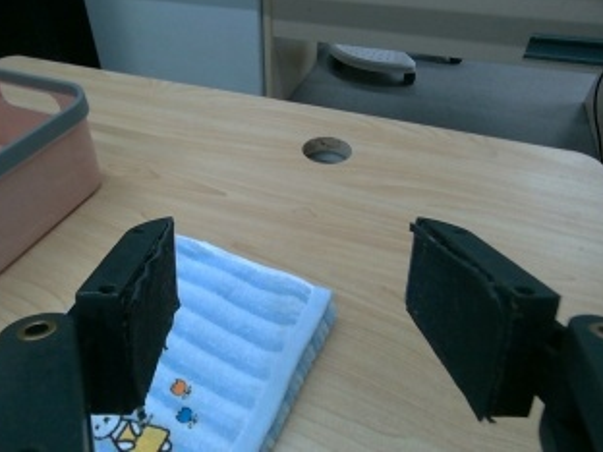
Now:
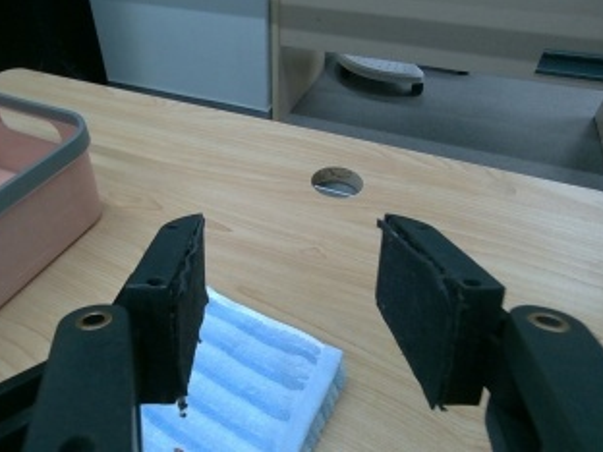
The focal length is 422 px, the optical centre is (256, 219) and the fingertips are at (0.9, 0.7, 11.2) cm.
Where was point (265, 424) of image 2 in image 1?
[260, 356]
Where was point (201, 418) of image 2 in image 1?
[201, 352]
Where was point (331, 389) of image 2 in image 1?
[321, 324]
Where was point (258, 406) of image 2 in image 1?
[252, 342]
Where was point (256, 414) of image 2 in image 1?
[251, 348]
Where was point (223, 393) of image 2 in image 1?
[220, 331]
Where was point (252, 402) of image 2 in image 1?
[247, 339]
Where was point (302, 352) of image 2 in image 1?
[294, 292]
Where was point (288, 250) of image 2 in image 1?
[281, 210]
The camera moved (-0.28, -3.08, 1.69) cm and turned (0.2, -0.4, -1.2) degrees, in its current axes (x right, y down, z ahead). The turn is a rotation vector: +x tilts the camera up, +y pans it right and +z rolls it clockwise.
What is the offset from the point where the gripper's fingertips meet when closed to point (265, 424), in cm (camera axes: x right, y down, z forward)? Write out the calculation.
Same point in image 1: (260, 356)
Lens distortion: small
With the camera's turn undone = (260, 356) rotated by (-0.2, 0.4, 1.2) degrees = (260, 358)
Parallax in y = 358 - 424 = -66 px
Pixels from centre = 358 - 219 = 139 px
Depth = (focal length * move down - pixels from centre * move ahead) / parallax = (422 * (-3.08) - 139 * 1.69) / (-66) = (-1299.76 - 234.91) / (-66) = -1534.67 / (-66) = 23.3 cm
Right of the camera = (x - centre x) * depth / focal length = (265 - 256) * 23.3 / 422 = 0.5 cm
Down from the camera = (y - centre y) * depth / focal length = (424 - 219) * 23.3 / 422 = 11.3 cm
From the fingertips = (right, down, depth) - fingertips = (0.5, 11.3, 23.3) - (0.9, 0.7, 11.2) = (-0.4, 10.6, 12.1) cm
Would closing now pinch that exact spot? no
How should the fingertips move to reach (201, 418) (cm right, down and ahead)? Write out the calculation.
Same point in image 1: (201, 352)
Lens distortion: small
With the camera's turn undone = (201, 352) rotated by (-0.2, 0.4, 1.2) degrees = (201, 352)
Parallax in y = 352 - 418 = -66 px
Pixels from centre = 352 - 219 = 133 px
Depth = (focal length * move down - pixels from centre * move ahead) / parallax = (422 * (-3.08) - 133 * 1.69) / (-66) = (-1299.76 - 224.77) / (-66) = -1524.53 / (-66) = 23.1 cm
Right of the camera = (x - centre x) * depth / focal length = (201 - 256) * 23.1 / 422 = -3.0 cm
Down from the camera = (y - centre y) * depth / focal length = (418 - 219) * 23.1 / 422 = 10.9 cm
From the fingertips = (right, down, depth) - fingertips = (-3.0, 10.9, 23.1) - (0.9, 0.7, 11.2) = (-3.9, 10.2, 11.9) cm
Would closing now pinch that exact spot? no
